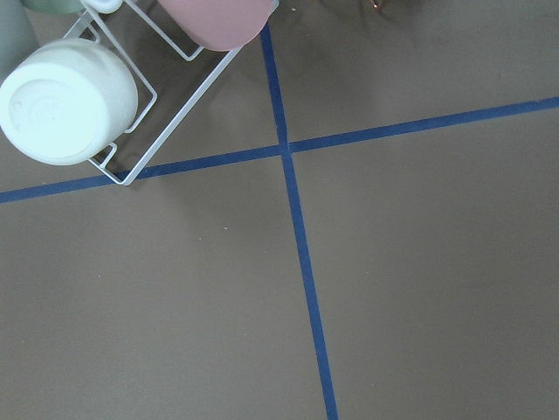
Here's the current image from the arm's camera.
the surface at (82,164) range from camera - 37.8cm
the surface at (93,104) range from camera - 23.7cm
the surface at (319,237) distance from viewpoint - 37.0cm
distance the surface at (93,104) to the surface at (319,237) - 21.4cm
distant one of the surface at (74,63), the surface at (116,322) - the surface at (116,322)
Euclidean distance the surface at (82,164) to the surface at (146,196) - 6.7cm
